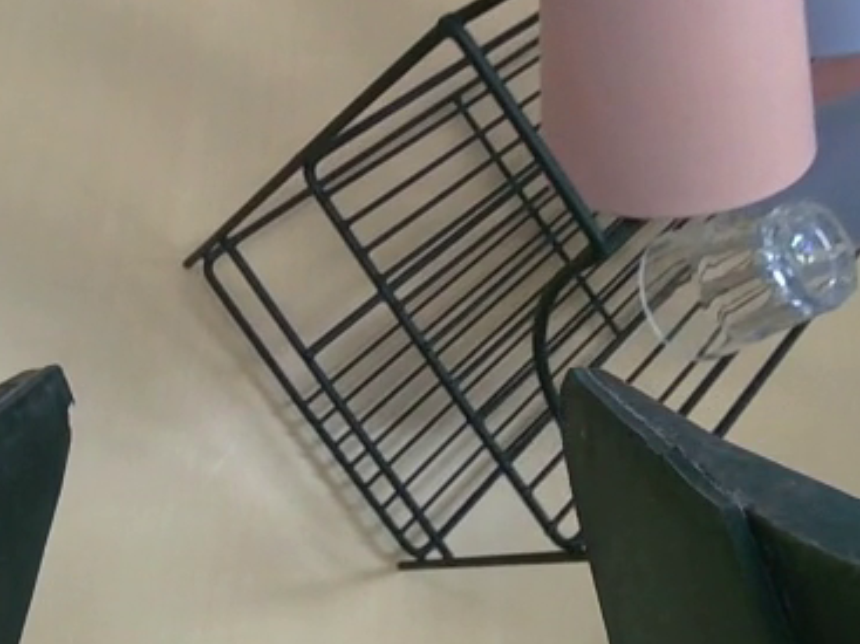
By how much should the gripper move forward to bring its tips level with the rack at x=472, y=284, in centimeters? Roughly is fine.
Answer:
about 26 cm
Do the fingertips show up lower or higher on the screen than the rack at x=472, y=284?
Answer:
lower
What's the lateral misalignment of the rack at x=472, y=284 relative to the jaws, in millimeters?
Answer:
right 79 mm
